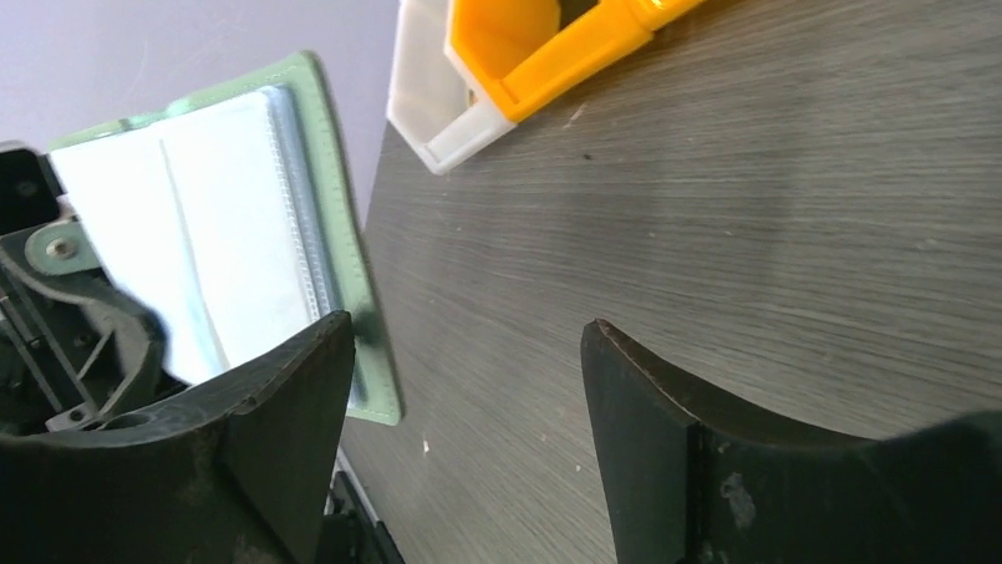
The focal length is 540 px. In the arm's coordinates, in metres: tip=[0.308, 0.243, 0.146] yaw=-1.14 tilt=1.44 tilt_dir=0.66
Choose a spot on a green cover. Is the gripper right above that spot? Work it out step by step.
Green cover: pixel (293, 72)
Where the gripper would land: (763, 381)
Offset right in the image ≈ 0.015 m, after correcting for the viewing angle (in raw pixels, the point is left of the landing spot)
Offset up in the image ≈ 0.051 m
Image right, in the arm's axes = (cos(yaw), sin(yaw)) = (cos(-1.14), sin(-1.14)) = (0.418, -0.909)
Image up, in the arm's axes = (-sin(yaw), cos(yaw)) = (0.909, 0.418)
Move = offset right × image right + offset up × image up = 0.015 × (0.418, -0.909) + 0.051 × (0.909, 0.418) = (0.053, 0.008) m
New position = tip + move = (0.308, 0.243) + (0.053, 0.008) = (0.361, 0.251) m
Distance to move = √(0.053² + 0.008²) = 0.054 m
Lined up (within 0.02 m)? 0.054 ≥ 0.02, so no
